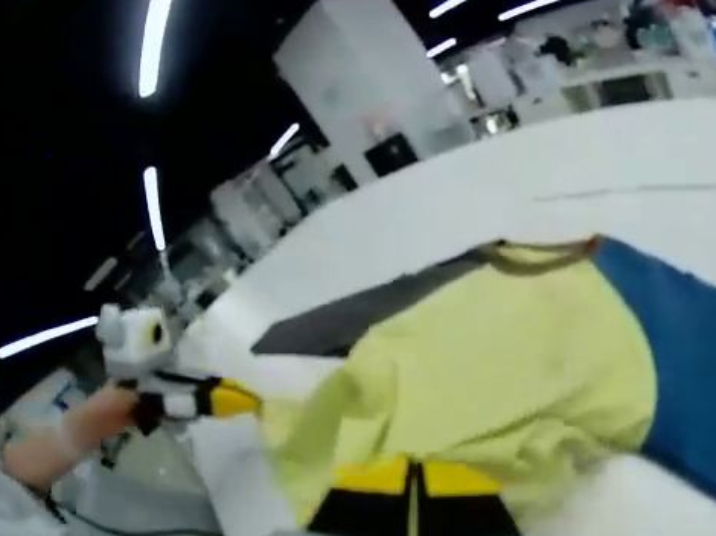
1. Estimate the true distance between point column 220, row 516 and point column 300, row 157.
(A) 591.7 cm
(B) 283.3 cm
(A)
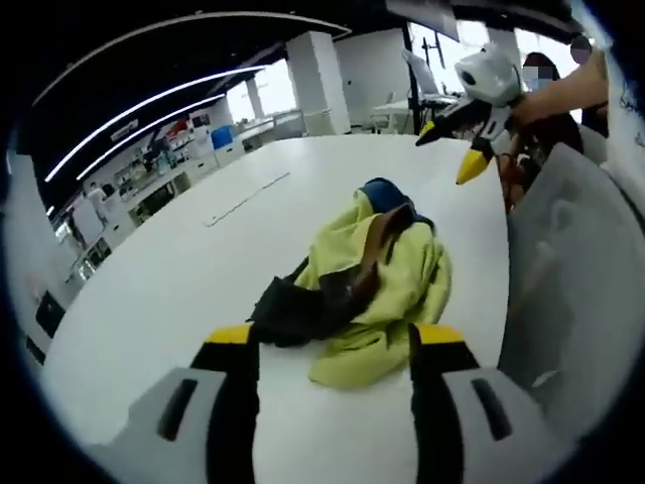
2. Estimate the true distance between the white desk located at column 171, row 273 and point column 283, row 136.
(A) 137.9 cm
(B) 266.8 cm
(B)
